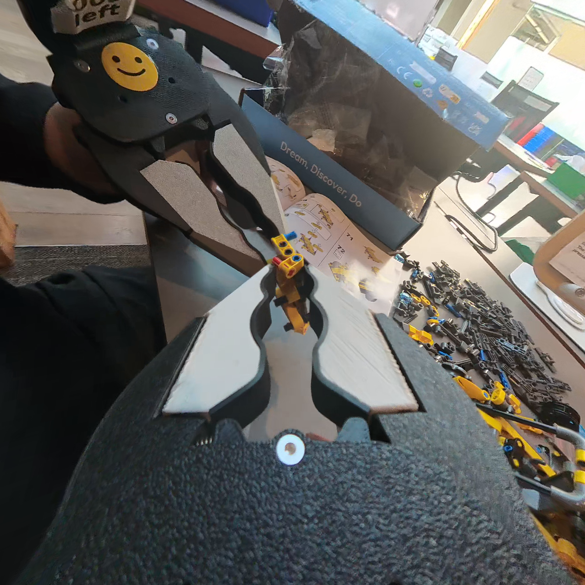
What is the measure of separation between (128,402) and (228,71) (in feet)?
2.725

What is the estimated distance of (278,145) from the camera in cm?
36.8

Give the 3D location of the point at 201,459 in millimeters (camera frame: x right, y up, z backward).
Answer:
(-18, -34, -50)

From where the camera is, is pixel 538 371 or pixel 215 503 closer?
pixel 215 503

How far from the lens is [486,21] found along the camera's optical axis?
4.511 metres

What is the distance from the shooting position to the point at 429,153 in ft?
1.113

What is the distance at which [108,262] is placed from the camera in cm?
90.7

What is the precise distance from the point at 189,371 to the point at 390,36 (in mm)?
391

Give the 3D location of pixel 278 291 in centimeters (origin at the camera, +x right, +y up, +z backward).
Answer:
(-0.9, 0.1, -15.2)

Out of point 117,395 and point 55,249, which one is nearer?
point 117,395

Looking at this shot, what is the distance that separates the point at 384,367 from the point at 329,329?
0.023 m

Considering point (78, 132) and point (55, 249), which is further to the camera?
point (55, 249)

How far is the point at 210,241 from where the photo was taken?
0.147 metres

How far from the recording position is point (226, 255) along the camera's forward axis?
0.503 ft

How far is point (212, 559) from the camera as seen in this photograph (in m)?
0.038

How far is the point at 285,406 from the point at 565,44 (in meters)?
7.134

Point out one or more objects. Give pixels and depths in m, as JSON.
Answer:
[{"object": "dark blue cardboard box", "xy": [348, 189], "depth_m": 0.355}]

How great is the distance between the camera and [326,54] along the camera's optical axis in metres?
0.314
